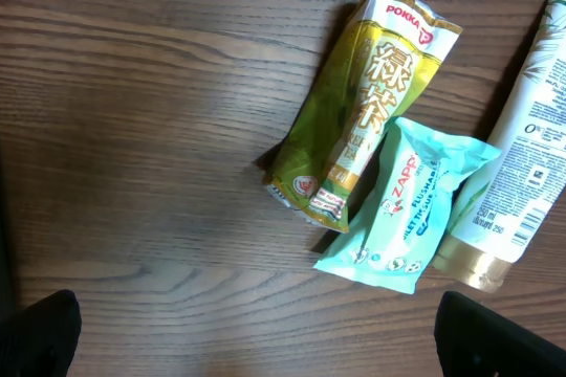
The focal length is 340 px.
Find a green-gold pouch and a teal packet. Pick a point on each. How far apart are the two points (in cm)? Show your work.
Green-gold pouch: pixel (366, 116), depth: about 17.2 cm
Teal packet: pixel (408, 204), depth: about 21.8 cm
Difference across the image: about 6.3 cm
Depth difference = 21.8 - 17.2 = 4.6 cm
Total distance = sqrt(difference across the image^2 + depth difference^2) = sqrt(6.3^2 + 4.6^2) = 7.8 cm
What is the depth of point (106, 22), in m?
0.202
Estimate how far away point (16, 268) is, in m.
0.240
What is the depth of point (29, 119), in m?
0.213
